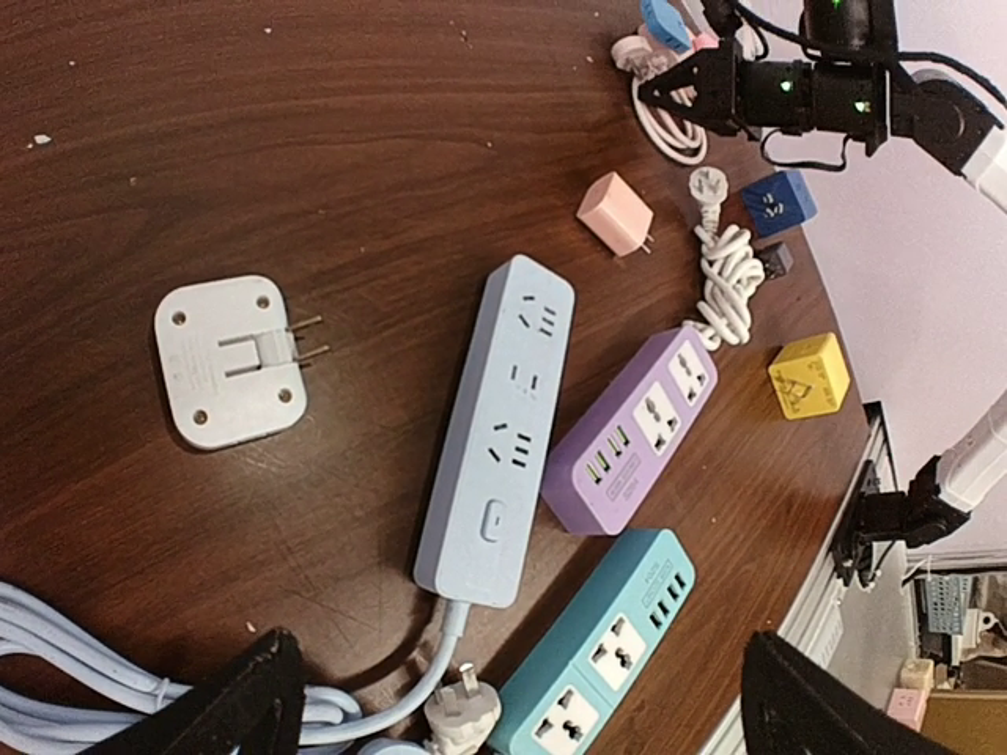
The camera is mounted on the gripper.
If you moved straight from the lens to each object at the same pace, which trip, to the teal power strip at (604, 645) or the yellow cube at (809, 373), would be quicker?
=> the teal power strip
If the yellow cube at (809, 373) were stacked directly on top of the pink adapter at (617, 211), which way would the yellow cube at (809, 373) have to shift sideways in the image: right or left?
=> left
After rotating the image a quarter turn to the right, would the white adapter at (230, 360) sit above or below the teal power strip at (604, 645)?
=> above
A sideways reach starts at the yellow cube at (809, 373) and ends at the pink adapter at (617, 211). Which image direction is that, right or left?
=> left
